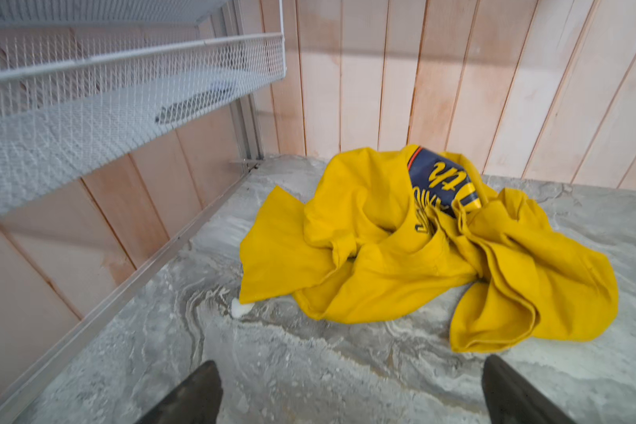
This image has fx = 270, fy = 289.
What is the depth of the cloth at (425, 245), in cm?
24.8
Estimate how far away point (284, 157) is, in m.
0.471
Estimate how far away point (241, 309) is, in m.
0.235
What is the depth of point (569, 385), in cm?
19.1
